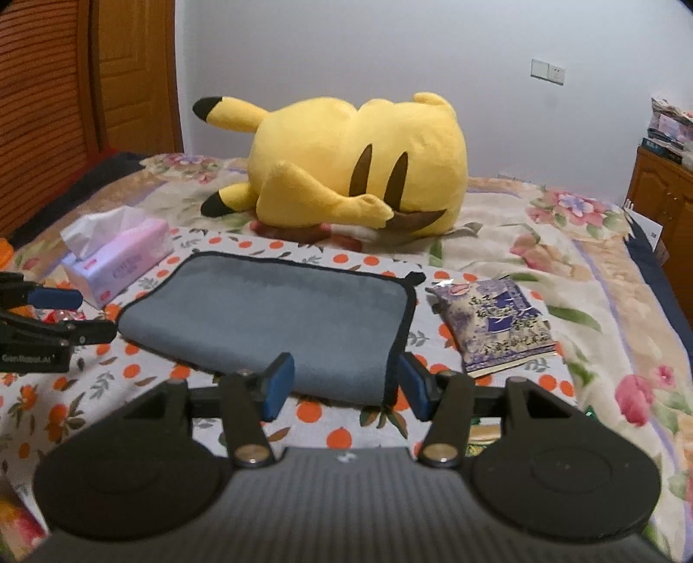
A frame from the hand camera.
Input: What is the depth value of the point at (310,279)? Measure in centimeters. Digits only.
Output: 37.8
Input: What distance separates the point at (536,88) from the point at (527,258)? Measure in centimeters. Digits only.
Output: 116.4
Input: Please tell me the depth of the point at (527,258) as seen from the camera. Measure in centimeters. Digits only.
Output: 48.8
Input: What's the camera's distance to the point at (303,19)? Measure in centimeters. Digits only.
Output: 113.7
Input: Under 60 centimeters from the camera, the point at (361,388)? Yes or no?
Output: Yes.
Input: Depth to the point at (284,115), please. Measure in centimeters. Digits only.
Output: 48.2
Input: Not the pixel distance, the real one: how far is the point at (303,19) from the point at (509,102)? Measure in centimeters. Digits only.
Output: 104.5
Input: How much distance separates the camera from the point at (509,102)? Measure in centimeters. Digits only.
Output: 115.4
